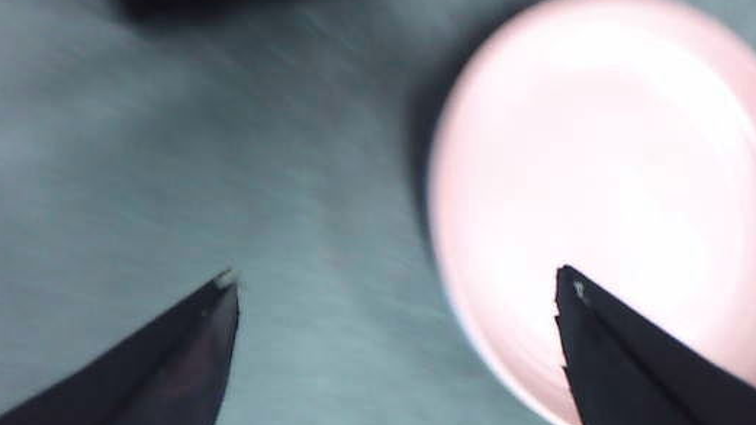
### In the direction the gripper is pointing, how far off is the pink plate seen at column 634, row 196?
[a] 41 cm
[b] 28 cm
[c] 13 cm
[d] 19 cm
d

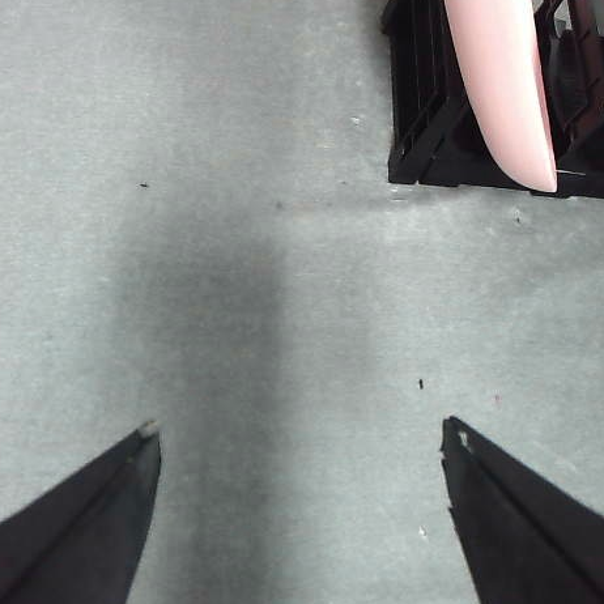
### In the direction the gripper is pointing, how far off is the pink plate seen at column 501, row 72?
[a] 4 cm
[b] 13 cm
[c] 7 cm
b

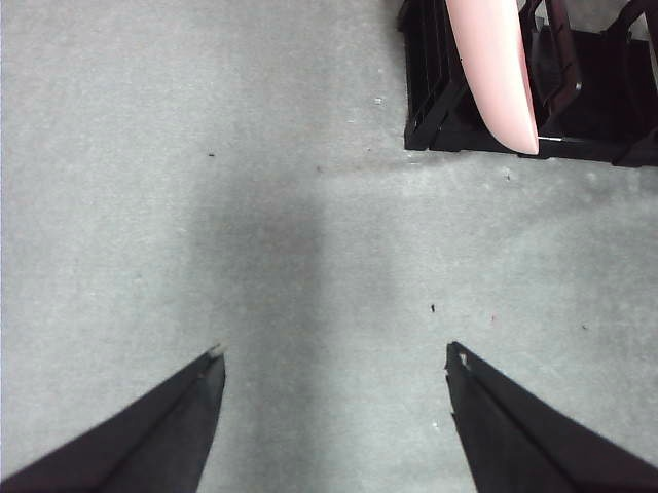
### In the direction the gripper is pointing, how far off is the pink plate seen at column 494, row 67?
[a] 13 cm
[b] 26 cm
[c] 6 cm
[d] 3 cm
a

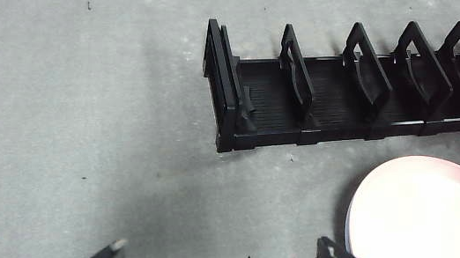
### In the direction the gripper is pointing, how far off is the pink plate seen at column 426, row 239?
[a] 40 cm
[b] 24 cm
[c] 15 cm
b

